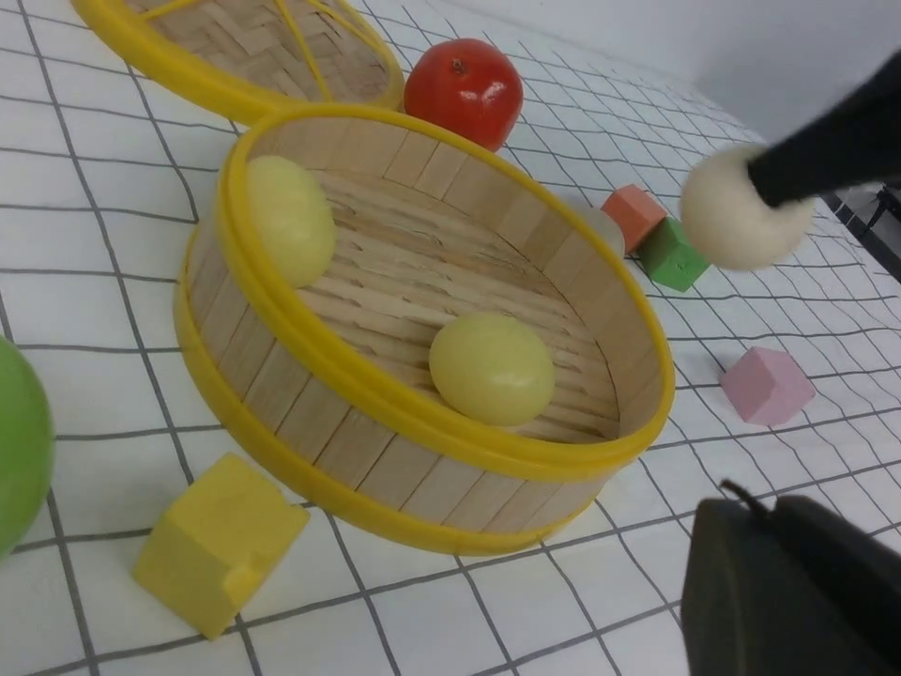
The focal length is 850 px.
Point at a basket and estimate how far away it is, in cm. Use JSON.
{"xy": [465, 242], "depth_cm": 45.3}
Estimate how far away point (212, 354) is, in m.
0.320
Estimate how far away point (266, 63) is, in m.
0.483
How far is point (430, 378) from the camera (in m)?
0.361
